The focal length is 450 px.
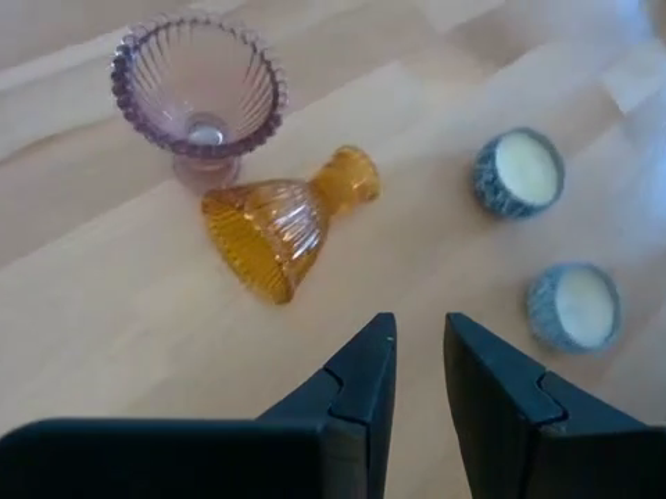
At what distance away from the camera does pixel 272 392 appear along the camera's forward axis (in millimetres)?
259

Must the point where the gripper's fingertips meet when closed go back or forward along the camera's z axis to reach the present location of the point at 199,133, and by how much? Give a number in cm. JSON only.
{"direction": "forward", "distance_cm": 10.3}

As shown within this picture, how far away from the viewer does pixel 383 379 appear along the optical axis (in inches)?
2.77

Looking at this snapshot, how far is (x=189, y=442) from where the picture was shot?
0.036 meters

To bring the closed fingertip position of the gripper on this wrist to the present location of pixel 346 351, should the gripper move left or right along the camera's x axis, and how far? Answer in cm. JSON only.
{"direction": "left", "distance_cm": 1.8}

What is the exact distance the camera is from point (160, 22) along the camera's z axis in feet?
0.643

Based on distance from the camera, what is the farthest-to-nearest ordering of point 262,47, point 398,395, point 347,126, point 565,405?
1. point 347,126
2. point 398,395
3. point 262,47
4. point 565,405

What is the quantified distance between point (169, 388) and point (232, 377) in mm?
32

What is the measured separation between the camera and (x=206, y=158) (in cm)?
18.9

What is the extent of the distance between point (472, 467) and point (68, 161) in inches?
10.37

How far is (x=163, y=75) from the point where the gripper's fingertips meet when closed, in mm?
157

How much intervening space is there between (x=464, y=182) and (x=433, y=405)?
0.517 ft

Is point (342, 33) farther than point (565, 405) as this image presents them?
Yes

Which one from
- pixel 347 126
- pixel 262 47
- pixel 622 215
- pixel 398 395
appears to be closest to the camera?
pixel 262 47

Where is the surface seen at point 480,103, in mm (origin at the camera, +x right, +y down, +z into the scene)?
(115, -114, 341)

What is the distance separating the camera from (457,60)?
0.344 meters

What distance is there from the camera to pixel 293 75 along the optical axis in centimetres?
30.6

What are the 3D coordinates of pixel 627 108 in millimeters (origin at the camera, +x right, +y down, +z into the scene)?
(267, -128, 382)

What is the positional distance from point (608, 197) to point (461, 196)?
0.463 ft

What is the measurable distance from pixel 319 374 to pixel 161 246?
21.4cm

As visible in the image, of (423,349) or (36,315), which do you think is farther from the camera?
(423,349)

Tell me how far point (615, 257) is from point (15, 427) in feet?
1.339

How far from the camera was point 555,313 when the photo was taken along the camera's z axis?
0.277 meters

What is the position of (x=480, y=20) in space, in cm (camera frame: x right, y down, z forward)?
(12.2, -18.9, 35.9)

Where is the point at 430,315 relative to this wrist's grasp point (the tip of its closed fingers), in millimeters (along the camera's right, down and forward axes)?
(44, 23, 185)

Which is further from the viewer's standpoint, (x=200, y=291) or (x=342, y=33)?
(x=342, y=33)

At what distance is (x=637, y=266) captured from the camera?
0.346 metres
